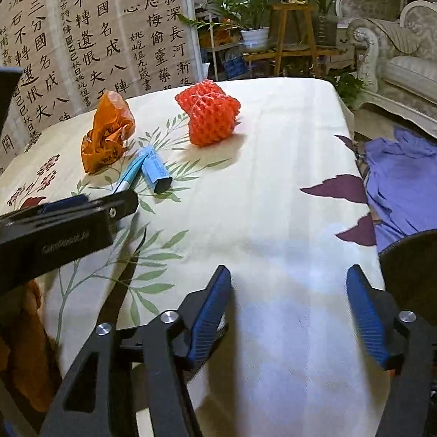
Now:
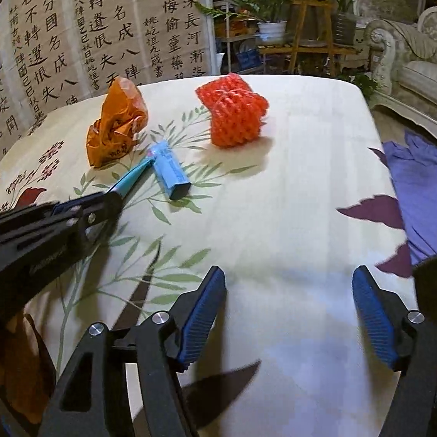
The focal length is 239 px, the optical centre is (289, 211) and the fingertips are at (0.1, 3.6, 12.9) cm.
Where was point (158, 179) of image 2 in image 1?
[144, 178]
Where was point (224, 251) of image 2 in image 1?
[200, 230]
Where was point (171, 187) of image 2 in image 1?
[155, 182]
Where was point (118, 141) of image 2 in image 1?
[109, 148]
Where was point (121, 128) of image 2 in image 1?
[112, 136]
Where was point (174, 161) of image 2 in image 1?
[158, 161]
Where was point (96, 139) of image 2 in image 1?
[90, 147]
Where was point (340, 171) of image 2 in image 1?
[307, 158]
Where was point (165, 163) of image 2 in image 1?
[150, 163]
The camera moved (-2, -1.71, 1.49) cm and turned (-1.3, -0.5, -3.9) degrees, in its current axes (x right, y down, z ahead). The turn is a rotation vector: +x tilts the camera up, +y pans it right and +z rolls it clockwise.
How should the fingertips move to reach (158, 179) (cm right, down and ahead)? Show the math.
Match in image 1: (144, 178)
Lens distortion: too large to triangulate
Depth by eye ~ 17.0 cm
Right of the camera ~ -10.6 cm
Down from the camera ~ -2.5 cm
From the fingertips = (right, down, depth) - fingertips = (-10.6, -2.5, 17.0) - (0.1, 3.6, 12.9) = (-10.7, -6.1, 4.1) cm
Would the fingertips close on that exact spot? no
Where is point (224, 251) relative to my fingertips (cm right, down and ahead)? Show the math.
Match in image 1: (200, 230)
Lens distortion: small
With the camera's turn undone = (200, 230) rotated by (1.3, 0.5, 3.9) degrees = (202, 219)
Shift in y = 219 - 251 = -32 px
Pixels from centre = 219 - 211 = 8 px
Depth = (focal length * move down - pixels from centre * move ahead) / shift = (239 * (-1.71) - 8 * 1.49) / (-32) = (-408.69 - 11.92) / (-32) = -420.61 / (-32) = 13.1 cm
Right of the camera = (x - centre x) * depth / focal length = (224 - 289) * 13.1 / 239 = -3.6 cm
Down from the camera = (y - centre y) * depth / focal length = (251 - 211) * 13.1 / 239 = 2.2 cm
From the fingertips = (right, down, depth) - fingertips = (-3.6, 2.2, 13.1) - (0.1, 3.6, 12.9) = (-3.7, -1.4, 0.2) cm
Would the fingertips close on that exact spot? maybe
